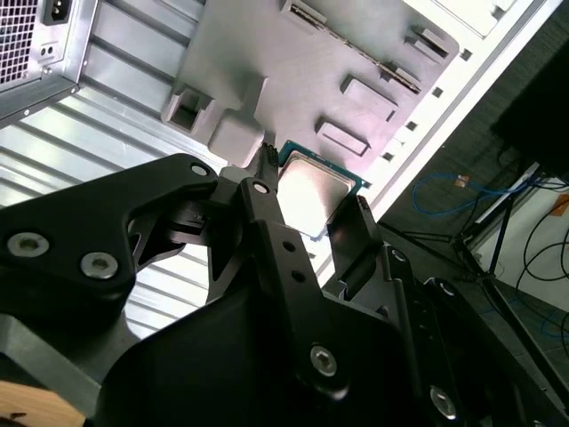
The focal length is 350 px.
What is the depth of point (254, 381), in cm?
6.2
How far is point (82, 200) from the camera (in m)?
0.076
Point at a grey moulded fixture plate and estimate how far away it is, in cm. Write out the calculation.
Pixel: (350, 66)
Edge pixels: (180, 71), (429, 91)
Size in the image = √((429 - 180)² + (91 - 71)²) = 250 px
Physical size ≈ 24.0 cm
Distance from the camera = focal length × physical size / size in the image = 350 × 24.0 / 250 = 33.6 cm
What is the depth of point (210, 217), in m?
0.106
